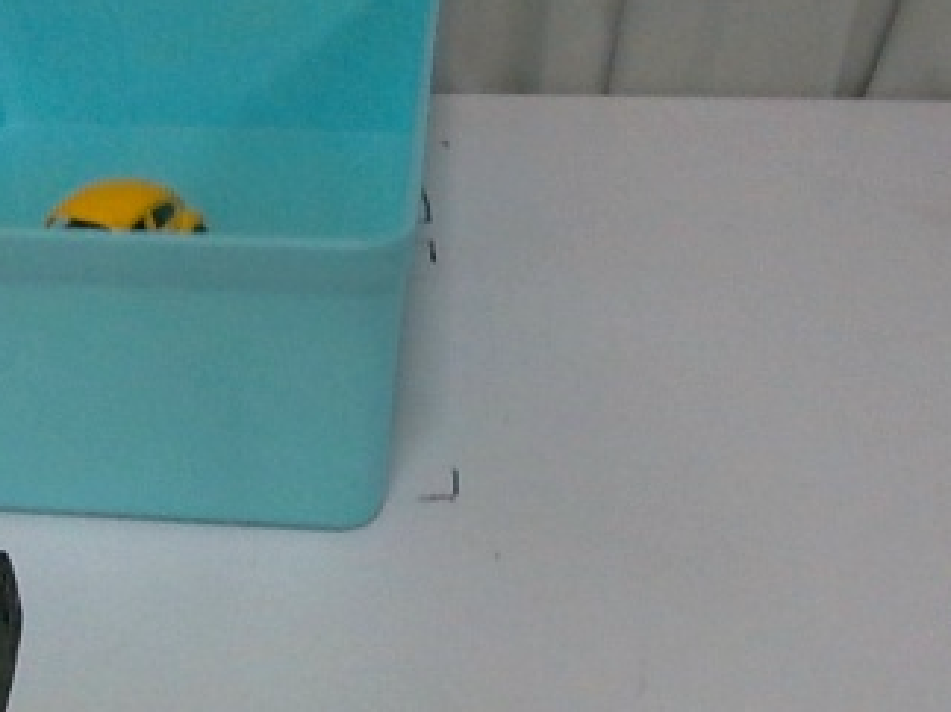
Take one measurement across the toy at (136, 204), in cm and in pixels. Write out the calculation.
Actual size ≈ 5.4 cm
Endpoints: (63, 202), (190, 206)
Size in the image = √((190 - 63)² + (206 - 202)²) = 127 px
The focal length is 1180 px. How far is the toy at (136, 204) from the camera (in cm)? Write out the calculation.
Depth = focal length × actual size / size in the image = 1180 × 5.4 / 127 = 50.2 cm
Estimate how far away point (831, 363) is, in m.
0.46
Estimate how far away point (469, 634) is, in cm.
33.2
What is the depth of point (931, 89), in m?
0.65
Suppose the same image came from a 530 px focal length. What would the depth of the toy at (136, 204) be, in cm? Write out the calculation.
Depth = focal length × actual size / size in the image = 530 × 5.4 / 127 = 22.5 cm
